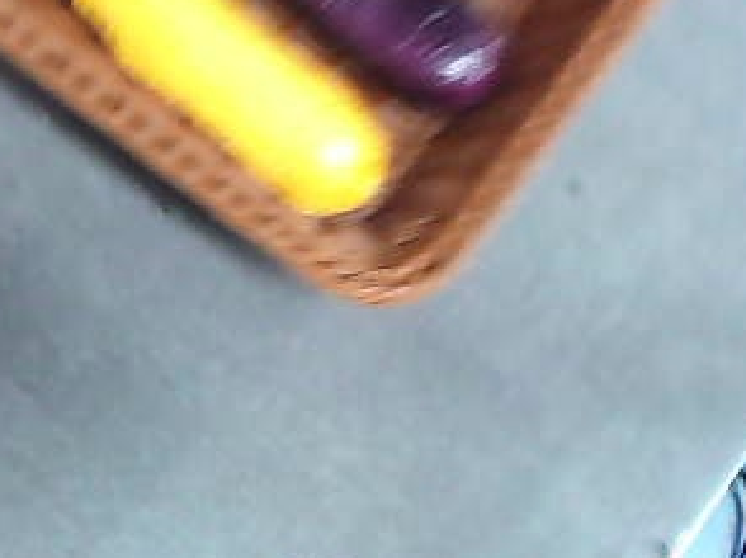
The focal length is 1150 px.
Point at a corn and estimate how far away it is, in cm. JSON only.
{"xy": [181, 34], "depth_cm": 43.2}
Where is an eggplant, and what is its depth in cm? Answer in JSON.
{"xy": [394, 21], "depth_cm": 46.5}
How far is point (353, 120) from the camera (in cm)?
43.6
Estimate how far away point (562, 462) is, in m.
0.48
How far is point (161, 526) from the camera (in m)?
0.45
